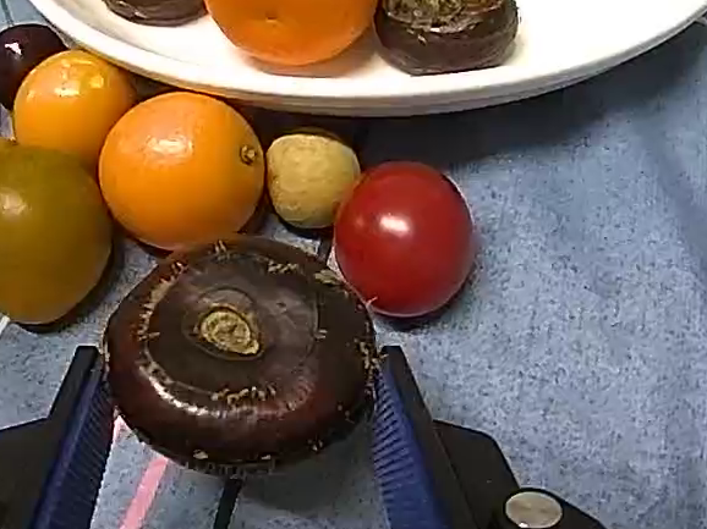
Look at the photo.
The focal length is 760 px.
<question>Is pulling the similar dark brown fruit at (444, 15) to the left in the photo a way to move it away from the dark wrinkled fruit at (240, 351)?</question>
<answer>No.</answer>
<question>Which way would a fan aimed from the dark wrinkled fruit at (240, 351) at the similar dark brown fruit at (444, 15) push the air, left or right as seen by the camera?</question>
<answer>Right.</answer>
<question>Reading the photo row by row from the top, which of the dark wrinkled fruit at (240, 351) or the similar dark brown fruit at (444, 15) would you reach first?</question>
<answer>The similar dark brown fruit.</answer>
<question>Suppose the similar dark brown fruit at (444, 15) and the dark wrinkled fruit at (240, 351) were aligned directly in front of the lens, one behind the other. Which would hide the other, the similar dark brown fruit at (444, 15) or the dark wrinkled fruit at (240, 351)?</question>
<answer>The dark wrinkled fruit.</answer>
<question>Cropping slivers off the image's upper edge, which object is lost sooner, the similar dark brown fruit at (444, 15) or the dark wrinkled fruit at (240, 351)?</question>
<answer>The similar dark brown fruit.</answer>
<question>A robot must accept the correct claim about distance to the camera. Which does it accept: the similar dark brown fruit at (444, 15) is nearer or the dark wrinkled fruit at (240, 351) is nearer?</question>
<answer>The dark wrinkled fruit is nearer.</answer>
